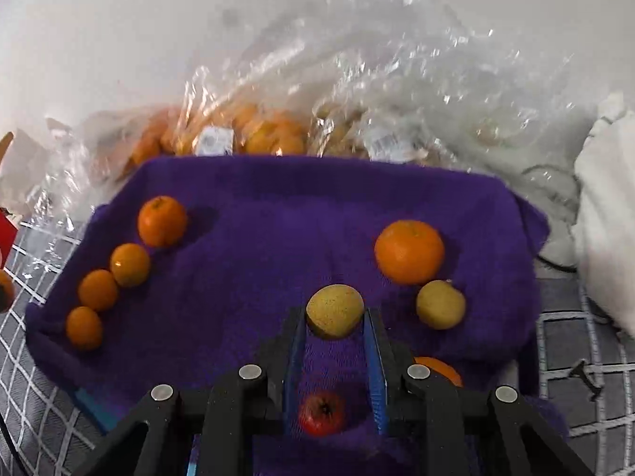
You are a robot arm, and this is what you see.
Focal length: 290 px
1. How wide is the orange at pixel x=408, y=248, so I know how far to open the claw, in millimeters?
Approximately 41mm
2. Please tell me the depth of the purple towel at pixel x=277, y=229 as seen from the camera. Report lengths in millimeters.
Approximately 213mm
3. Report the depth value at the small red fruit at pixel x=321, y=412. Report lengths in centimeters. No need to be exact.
Approximately 12cm
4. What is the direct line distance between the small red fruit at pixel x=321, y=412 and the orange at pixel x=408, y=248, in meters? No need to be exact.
Approximately 0.10m
